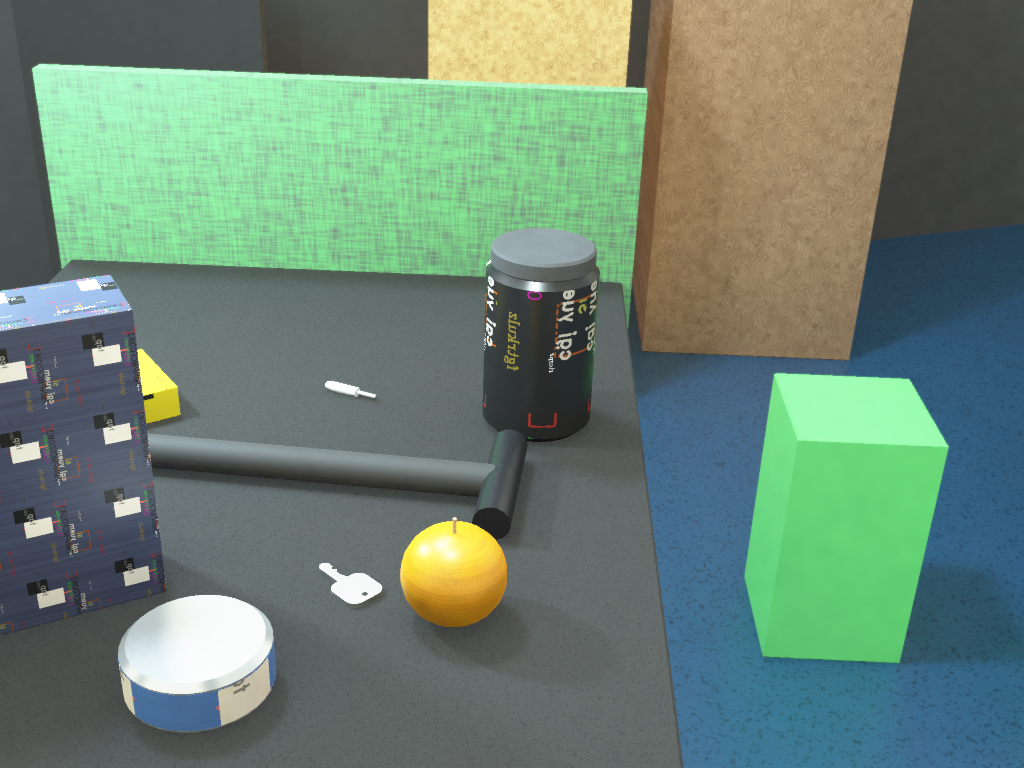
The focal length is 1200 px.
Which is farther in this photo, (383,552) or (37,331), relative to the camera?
(383,552)

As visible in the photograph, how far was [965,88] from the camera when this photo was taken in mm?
3879

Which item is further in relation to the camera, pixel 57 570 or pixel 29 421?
pixel 57 570

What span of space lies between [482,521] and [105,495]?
248 millimetres

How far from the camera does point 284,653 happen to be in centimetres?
71.8

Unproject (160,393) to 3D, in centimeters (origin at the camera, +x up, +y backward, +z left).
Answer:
(-0.8, -95.5, 27.9)

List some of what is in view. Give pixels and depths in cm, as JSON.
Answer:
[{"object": "jar", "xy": [540, 333], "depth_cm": 90.4}, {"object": "hammer", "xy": [362, 470], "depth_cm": 87.0}]

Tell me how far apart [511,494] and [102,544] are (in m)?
0.274

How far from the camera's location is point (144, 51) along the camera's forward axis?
8.489 feet

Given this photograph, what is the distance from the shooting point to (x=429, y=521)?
2.784ft

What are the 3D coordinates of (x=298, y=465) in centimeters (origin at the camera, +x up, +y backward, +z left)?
(-5.9, -87.4, 15.5)

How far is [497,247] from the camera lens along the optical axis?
91.1 centimetres

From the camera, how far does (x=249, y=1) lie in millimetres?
2533

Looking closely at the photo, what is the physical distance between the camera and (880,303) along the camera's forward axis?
353.7 cm

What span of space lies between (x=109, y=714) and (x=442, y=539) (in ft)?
0.691

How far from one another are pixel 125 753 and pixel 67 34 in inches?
89.73

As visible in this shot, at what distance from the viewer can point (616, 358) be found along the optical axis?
109.4cm

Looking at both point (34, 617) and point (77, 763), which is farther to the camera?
point (34, 617)
